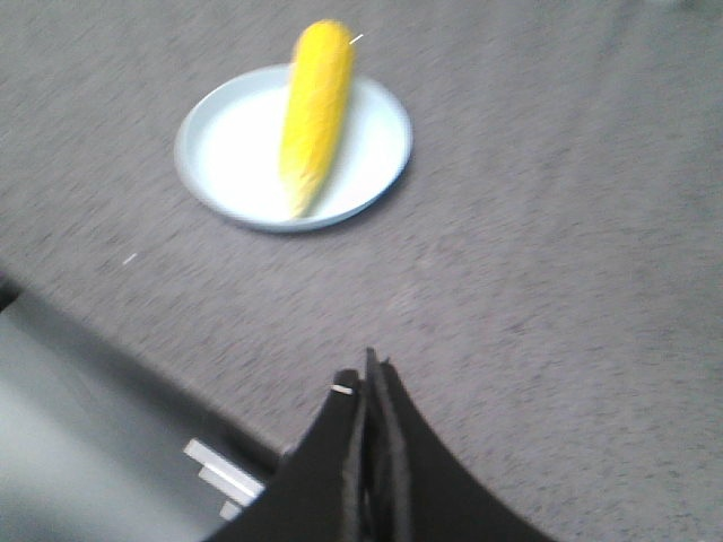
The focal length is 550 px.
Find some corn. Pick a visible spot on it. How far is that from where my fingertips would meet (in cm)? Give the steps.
Where the fingertips would meet: at (372, 410), depth ≈ 11.7 cm
Corn: at (324, 51), depth ≈ 45.5 cm
Forward = object depth − fingertip depth = 45.5 − 11.7 = 33.8 cm
Right of the fingertips ≈ -3.0 cm
Down from the fingertips ≈ -20.0 cm
Straight-line distance = √(forward² + right² + down²) = √(33.8² + (-3.0)² + (-20.0)²) = 39.4 cm
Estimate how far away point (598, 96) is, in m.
0.533
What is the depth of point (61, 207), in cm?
42.8
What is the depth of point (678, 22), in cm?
61.5
